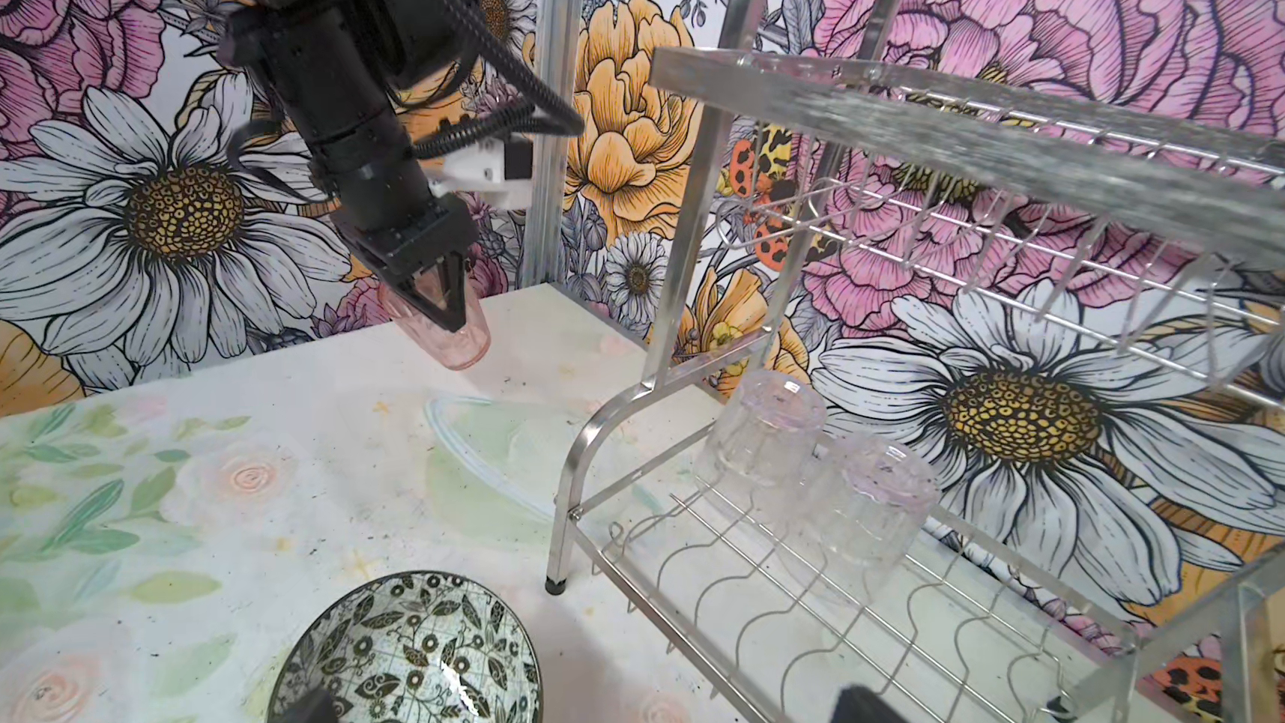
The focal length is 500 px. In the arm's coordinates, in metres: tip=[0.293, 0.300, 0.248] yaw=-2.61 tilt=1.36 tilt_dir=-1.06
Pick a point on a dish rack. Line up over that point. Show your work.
Dish rack: at (969, 135)
Spot straight below the gripper: below the picture
Gap right in the picture ≈ 0.090 m
Gap up in the picture ≈ 0.104 m
Picture right, in the arm's axes = (cos(yaw), sin(yaw)) = (cos(-2.61), sin(-2.61)) = (-0.862, -0.507)
Picture up, in the arm's axes = (-sin(yaw), cos(yaw)) = (0.507, -0.862)
Move = gap right · picture right + gap up · picture up = 0.090 · (-0.862, -0.507) + 0.104 · (0.507, -0.862) = (-0.025, -0.135) m
Target = tip + move = (0.293, 0.300) + (-0.025, -0.135) = (0.268, 0.165) m
Length of the move = √((-0.025)² + (-0.135)²) = 0.137 m
Lined up before the move (within 0.02 m)? 0.137 ≥ 0.02, so no
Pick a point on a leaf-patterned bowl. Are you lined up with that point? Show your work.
Leaf-patterned bowl: at (417, 691)
Spot straight below the gripper: below the picture
Gap right in the picture ≈ -0.064 m
Gap up in the picture ≈ 0.088 m
Picture right, in the arm's axes = (cos(yaw), sin(yaw)) = (cos(-2.61), sin(-2.61)) = (-0.862, -0.507)
Picture up, in the arm's axes = (-sin(yaw), cos(yaw)) = (0.507, -0.862)
Move = gap right · picture right + gap up · picture up = -0.064 · (-0.862, -0.507) + 0.088 · (0.507, -0.862) = (0.100, -0.043) m
Target = tip + move = (0.293, 0.300) + (0.100, -0.043) = (0.393, 0.257) m
Length of the move = √(0.100² + (-0.043)²) = 0.109 m
Lined up (within 0.02 m)? 0.109 ≥ 0.02, so no
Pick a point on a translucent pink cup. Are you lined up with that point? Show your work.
Translucent pink cup: at (454, 341)
Spot straight below the gripper: below the picture
Gap right in the picture ≈ -0.092 m
Gap up in the picture ≈ 0.333 m
Picture right, in the arm's axes = (cos(yaw), sin(yaw)) = (cos(-2.61), sin(-2.61)) = (-0.862, -0.507)
Picture up, in the arm's axes = (-sin(yaw), cos(yaw)) = (0.507, -0.862)
Move = gap right · picture right + gap up · picture up = -0.092 · (-0.862, -0.507) + 0.333 · (0.507, -0.862) = (0.248, -0.240) m
Target = tip + move = (0.293, 0.300) + (0.248, -0.240) = (0.541, 0.060) m
Length of the move = √(0.248² + (-0.240)²) = 0.345 m
Lined up (within 0.02 m)? 0.345 ≥ 0.02, so no
